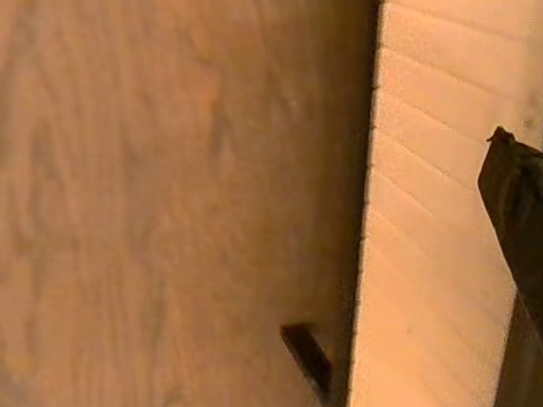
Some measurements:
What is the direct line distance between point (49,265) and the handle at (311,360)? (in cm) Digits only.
20.4
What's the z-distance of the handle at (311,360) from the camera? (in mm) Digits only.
518
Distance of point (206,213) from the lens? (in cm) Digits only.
48.8
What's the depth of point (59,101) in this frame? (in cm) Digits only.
41.6
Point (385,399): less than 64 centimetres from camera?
Yes.
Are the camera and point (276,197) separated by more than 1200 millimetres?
No.
